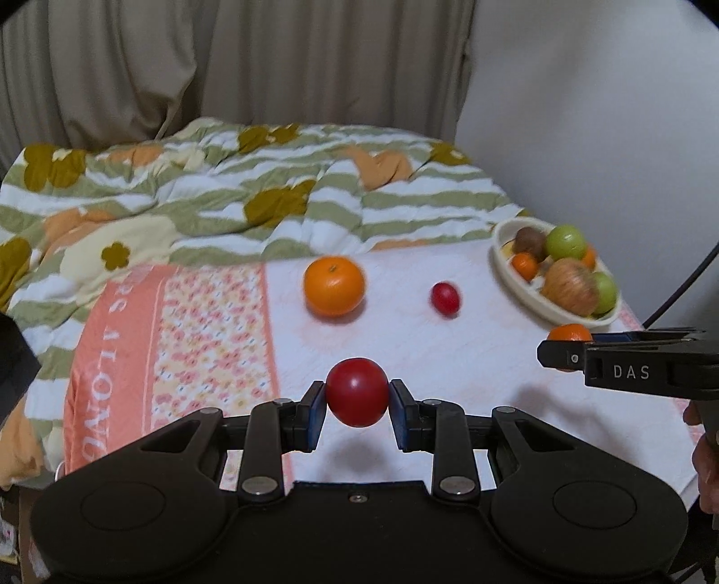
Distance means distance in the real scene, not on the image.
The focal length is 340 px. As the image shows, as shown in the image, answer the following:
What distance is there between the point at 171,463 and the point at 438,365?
0.834 feet

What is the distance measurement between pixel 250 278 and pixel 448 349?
20.7 cm

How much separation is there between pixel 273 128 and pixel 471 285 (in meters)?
1.080

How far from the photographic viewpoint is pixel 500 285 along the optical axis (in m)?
0.375

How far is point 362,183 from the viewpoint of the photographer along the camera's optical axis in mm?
828

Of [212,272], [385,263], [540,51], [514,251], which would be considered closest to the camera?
[212,272]

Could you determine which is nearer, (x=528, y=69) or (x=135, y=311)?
(x=135, y=311)

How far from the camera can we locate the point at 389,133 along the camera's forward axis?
116.8 cm

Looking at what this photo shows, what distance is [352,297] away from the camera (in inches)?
11.60

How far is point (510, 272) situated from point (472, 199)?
2.009ft

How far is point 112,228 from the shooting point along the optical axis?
0.566 meters

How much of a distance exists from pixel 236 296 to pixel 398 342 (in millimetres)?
161

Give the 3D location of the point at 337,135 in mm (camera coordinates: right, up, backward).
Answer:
(-76, 619, -1054)

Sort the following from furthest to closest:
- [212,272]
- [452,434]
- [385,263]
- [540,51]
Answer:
[540,51] > [385,263] > [212,272] > [452,434]

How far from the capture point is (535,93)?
32.57 inches

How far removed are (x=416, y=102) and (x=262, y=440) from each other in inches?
62.54

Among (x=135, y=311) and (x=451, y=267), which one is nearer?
(x=135, y=311)

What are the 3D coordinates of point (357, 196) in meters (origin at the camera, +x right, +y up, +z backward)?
(-0.005, 0.283, -0.778)

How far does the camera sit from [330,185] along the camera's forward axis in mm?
745

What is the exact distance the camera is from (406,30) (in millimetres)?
1002

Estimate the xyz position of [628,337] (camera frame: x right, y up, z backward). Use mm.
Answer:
(188, -17, -180)

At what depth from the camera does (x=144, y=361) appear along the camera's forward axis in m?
0.249
